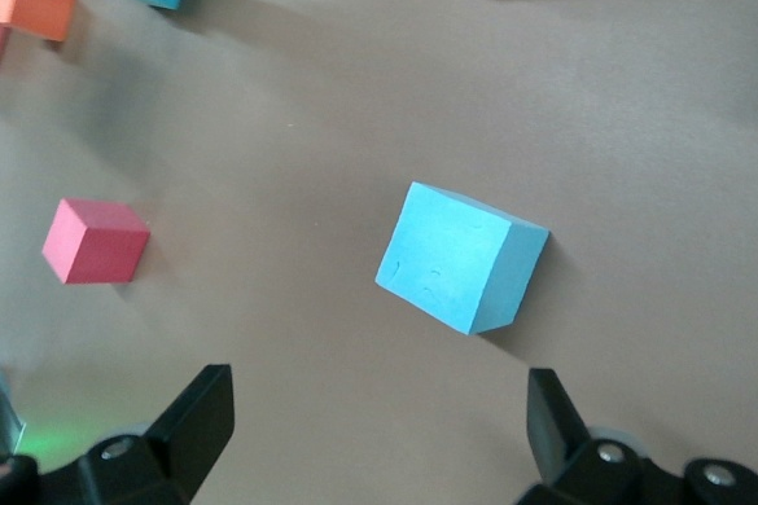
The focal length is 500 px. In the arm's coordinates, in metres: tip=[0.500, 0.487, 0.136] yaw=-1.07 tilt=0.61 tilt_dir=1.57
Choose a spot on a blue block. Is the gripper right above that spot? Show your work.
Blue block: at (461, 258)
Where the gripper would land: (532, 334)
Offset right in the image ≈ -0.015 m
Offset up in the image ≈ 0.042 m
Image right, in the arm's axes = (cos(yaw), sin(yaw)) = (cos(-1.07), sin(-1.07)) = (0.480, -0.877)
Image up, in the arm's axes = (-sin(yaw), cos(yaw)) = (0.877, 0.480)
Move = offset right × image right + offset up × image up = -0.015 × (0.480, -0.877) + 0.042 × (0.877, 0.480) = (0.030, 0.033) m
Goal = tip + move = (0.500, 0.487) + (0.030, 0.033) = (0.530, 0.520) m
Length of the move = √(0.030² + 0.033²) = 0.045 m
Lined up (within 0.02 m)? 0.045 ≥ 0.02, so no
